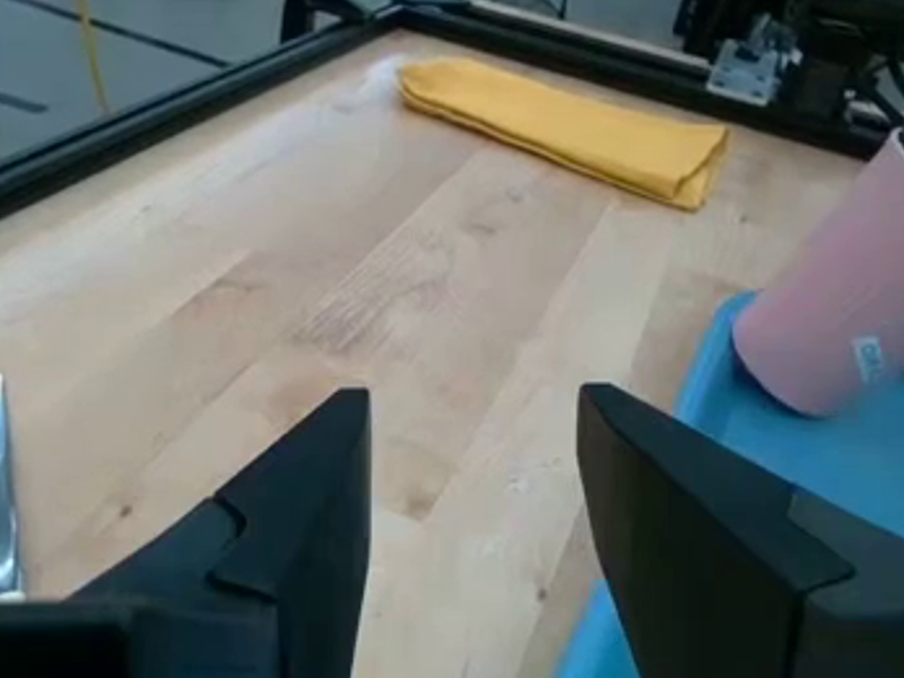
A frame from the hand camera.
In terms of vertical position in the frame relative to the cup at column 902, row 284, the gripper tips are further down.
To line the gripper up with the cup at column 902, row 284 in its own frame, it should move 18.4 centimeters to the right and 5.9 centimeters down.
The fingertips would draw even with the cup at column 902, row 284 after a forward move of 19.9 centimeters.
